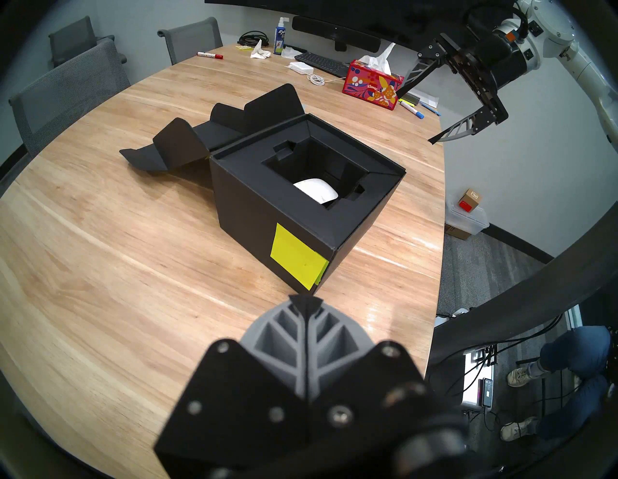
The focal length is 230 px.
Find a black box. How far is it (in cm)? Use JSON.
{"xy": [277, 221], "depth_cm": 29.6}
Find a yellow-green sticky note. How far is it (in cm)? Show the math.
Pixel: (301, 262)
Edge pixels: (273, 241), (321, 277)
Span in the image = sqrt((321 - 273)**2 + (277 - 241)**2) = 60 px
True span ~ 8.4 cm
Distance = focal length * true span / span in the image = 230 * 8.4 / 60 = 32.2 cm
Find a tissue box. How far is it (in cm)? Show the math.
Pixel: (376, 87)
Edge pixels: (367, 100), (378, 70)
Span in the image = sqrt((378 - 367)**2 + (100 - 70)**2) = 32 px
True span ~ 12.0 cm
Distance = focal length * true span / span in the image = 230 * 12.0 / 32 = 86.2 cm
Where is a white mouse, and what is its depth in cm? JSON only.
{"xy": [314, 187], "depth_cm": 39.6}
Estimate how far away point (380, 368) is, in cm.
6.8
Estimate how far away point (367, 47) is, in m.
1.027
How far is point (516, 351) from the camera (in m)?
1.228
